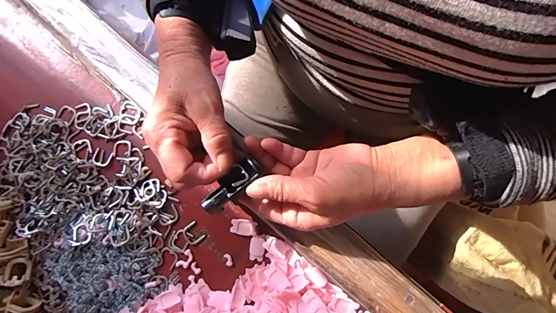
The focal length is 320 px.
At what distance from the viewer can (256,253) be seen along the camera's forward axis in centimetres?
29.3

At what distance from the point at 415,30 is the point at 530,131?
0.355 ft

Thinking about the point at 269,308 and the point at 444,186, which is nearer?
the point at 444,186

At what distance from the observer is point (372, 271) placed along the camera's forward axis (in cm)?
26.9

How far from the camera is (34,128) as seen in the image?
0.321m

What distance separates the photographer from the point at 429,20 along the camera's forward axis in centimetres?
15.5

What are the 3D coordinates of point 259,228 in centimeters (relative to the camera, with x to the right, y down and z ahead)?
(-1.7, 6.7, 29.5)

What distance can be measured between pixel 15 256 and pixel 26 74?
0.187 metres

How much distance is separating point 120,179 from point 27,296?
13.9 centimetres

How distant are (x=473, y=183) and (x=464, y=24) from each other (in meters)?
0.116

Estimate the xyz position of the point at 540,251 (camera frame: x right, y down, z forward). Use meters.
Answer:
(0.378, 0.137, 0.455)

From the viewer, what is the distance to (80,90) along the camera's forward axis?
33.0 centimetres

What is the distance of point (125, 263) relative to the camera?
0.967ft

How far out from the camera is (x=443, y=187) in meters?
0.223

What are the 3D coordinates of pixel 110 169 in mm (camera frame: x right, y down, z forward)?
(-166, 13, 314)

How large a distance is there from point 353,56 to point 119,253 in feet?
0.899

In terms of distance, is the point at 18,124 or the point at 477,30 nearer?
the point at 477,30

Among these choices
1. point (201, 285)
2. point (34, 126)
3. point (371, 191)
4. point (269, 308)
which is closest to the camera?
point (371, 191)

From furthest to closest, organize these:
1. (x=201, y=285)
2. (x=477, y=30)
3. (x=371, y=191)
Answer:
(x=201, y=285) → (x=371, y=191) → (x=477, y=30)

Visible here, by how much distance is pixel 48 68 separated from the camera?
0.336 meters

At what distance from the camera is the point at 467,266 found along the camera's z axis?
428mm

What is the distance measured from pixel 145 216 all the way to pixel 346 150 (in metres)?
0.200

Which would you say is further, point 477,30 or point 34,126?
point 34,126
